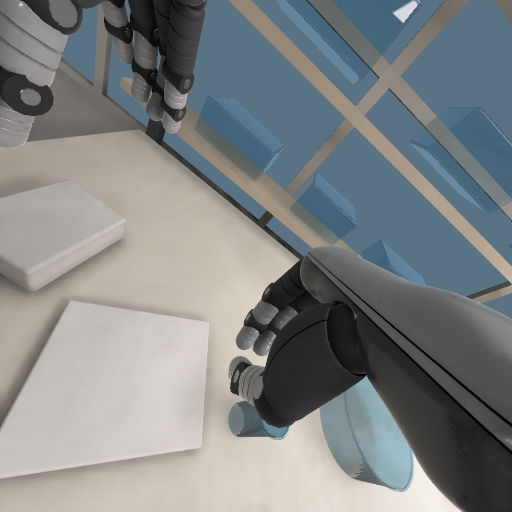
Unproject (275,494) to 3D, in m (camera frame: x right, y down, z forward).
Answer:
(0.041, 0.506, 0.434)

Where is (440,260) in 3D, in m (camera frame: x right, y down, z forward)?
(0.964, 0.024, 1.069)

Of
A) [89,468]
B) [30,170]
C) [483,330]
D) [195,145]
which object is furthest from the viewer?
[195,145]

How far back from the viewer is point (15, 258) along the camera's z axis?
35.0cm

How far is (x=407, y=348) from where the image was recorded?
0.068m

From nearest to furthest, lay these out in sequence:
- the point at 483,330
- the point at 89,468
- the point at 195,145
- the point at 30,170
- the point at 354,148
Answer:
the point at 483,330 → the point at 89,468 → the point at 30,170 → the point at 195,145 → the point at 354,148

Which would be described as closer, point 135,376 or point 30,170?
point 135,376

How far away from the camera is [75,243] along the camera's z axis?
1.366 ft

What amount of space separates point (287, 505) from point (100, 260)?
27.14 inches

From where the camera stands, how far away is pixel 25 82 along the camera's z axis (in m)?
0.113

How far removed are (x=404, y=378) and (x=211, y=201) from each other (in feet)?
2.979

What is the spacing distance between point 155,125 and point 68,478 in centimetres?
117.6

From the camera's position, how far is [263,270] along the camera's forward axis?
2.721 ft

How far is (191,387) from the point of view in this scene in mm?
439

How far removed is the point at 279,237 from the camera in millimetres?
1269

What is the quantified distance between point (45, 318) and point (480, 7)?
55.17 inches

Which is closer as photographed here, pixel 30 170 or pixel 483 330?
pixel 483 330

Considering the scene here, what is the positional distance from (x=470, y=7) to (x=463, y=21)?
0.029 m

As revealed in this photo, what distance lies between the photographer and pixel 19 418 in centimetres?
29.6

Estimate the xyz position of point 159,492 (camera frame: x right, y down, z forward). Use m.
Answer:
(-0.163, 0.400, 0.346)

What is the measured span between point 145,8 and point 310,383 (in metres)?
0.323

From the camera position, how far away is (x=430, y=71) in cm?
71.7

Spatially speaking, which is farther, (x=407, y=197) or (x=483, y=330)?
(x=407, y=197)
